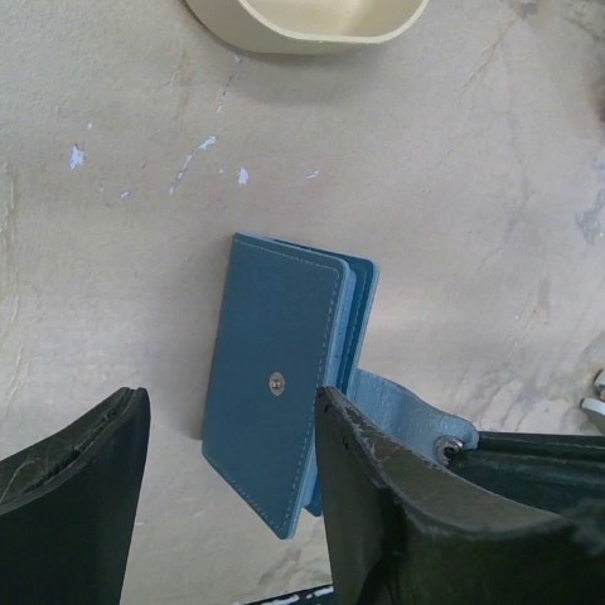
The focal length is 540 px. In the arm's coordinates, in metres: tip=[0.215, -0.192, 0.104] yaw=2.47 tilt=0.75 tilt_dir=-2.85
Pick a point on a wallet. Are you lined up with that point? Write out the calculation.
Wallet: pixel (300, 289)
Spot straight below the gripper: (131, 319)
Error right in the picture ~ 0.051 m
Error up in the picture ~ 0.018 m
Picture right, in the arm's axes = (cos(yaw), sin(yaw)) = (cos(2.47), sin(2.47)) = (-0.783, 0.622)
Picture up, in the arm's axes = (-sin(yaw), cos(yaw)) = (-0.622, -0.783)
Move = error right * picture right + error up * picture up = 0.051 * (-0.783, 0.622) + 0.018 * (-0.622, -0.783) = (-0.051, 0.018) m
Goal = tip + move = (0.215, -0.192) + (-0.051, 0.018) = (0.164, -0.174) m
Distance to move = sqrt((-0.051)**2 + 0.018**2) = 0.054 m
Lined up (within 0.02 m)? 0.054 >= 0.02, so no
